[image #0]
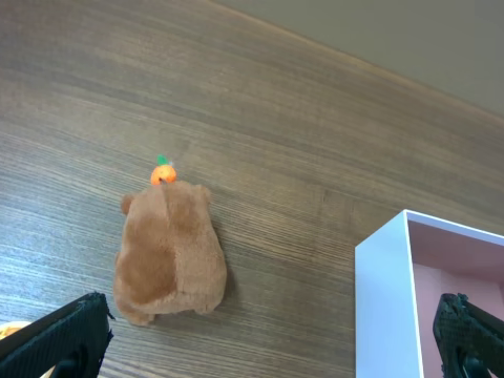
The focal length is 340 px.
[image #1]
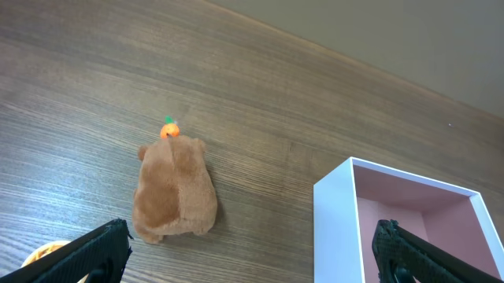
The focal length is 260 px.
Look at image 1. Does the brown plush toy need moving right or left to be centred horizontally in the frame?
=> right
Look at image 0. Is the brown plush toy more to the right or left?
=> left
